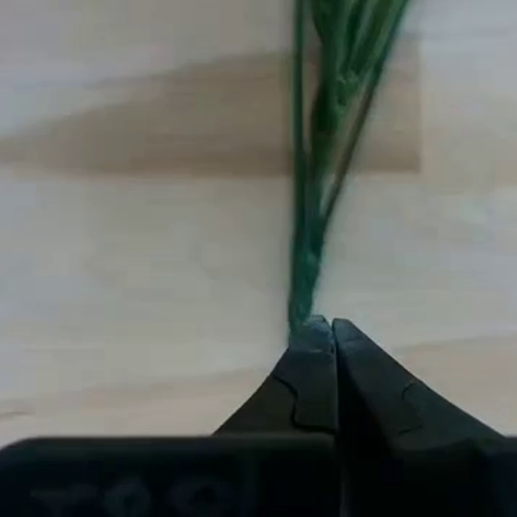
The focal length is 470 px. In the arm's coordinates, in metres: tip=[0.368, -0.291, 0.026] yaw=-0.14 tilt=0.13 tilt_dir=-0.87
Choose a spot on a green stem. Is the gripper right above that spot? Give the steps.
Green stem: at (303, 259)
Spot straight below the gripper: (321, 301)
Error right in the image ~ -0.005 m
Error up in the image ~ 0.013 m
Image right, in the arm's axes = (cos(yaw), sin(yaw)) = (cos(-0.14), sin(-0.14)) = (0.990, -0.140)
Image up, in the arm's axes = (-sin(yaw), cos(yaw)) = (0.140, 0.990)
Move = error right * image right + error up * image up = -0.005 * (0.990, -0.140) + 0.013 * (0.140, 0.990) = (-0.003, 0.014) m
Target = tip + move = (0.368, -0.291) + (-0.003, 0.014) = (0.365, -0.277) m
Distance to move = sqrt((-0.003)**2 + 0.014**2) = 0.014 m
Lined up (within 0.02 m)? 0.014 < 0.02, so yes
